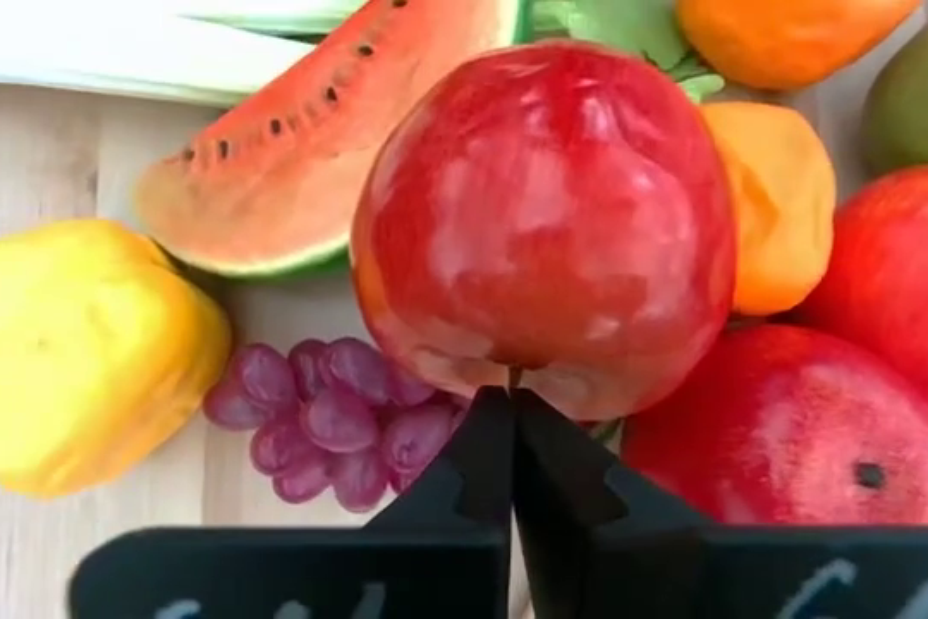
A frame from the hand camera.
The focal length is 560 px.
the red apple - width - 3 in
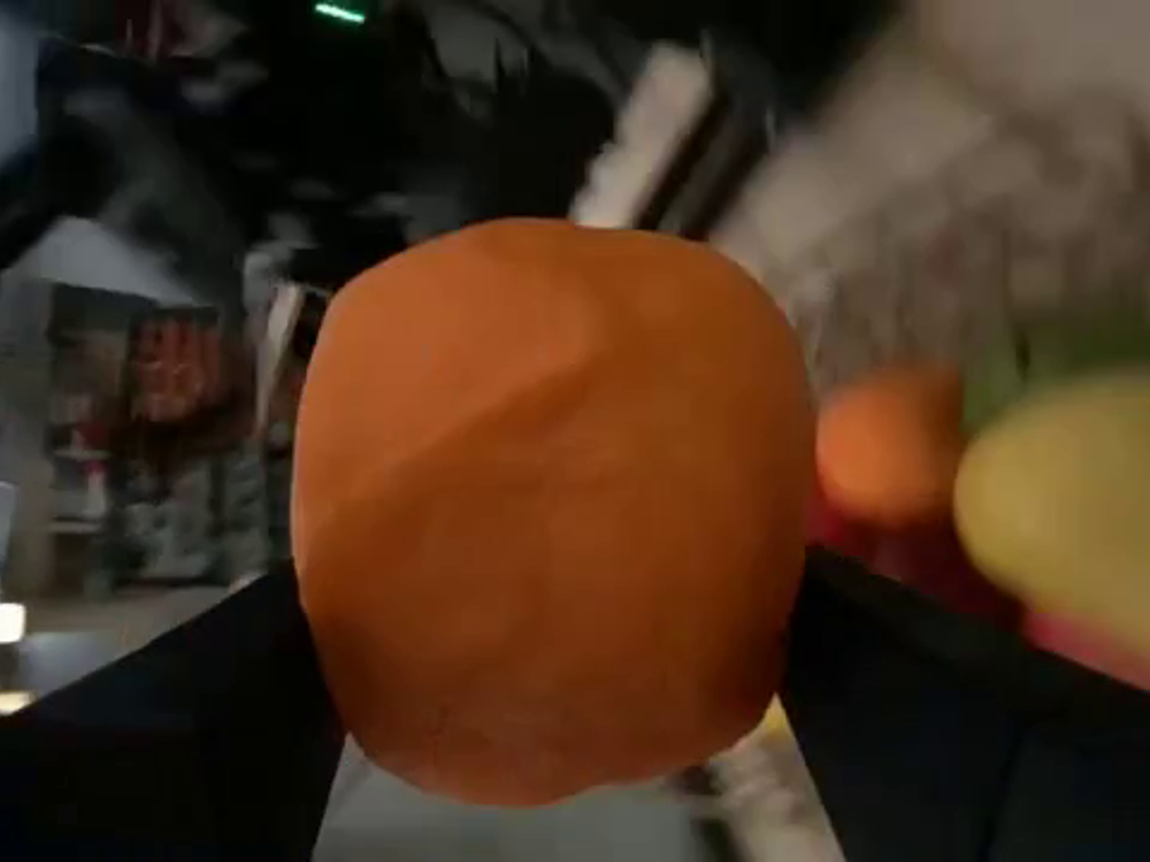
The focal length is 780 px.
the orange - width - 2 in
